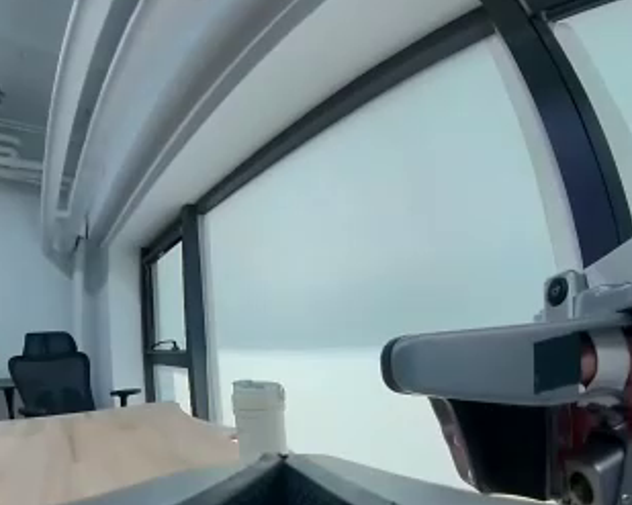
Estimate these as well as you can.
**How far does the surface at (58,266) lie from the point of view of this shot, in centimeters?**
around 257.7 cm

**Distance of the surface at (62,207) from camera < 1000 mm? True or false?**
false

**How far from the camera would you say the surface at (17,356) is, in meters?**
around 1.210 m

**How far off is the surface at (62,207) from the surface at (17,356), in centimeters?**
around 159.6 cm

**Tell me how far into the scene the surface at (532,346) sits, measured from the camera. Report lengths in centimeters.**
around 10.1 cm

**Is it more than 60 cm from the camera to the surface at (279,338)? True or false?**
true

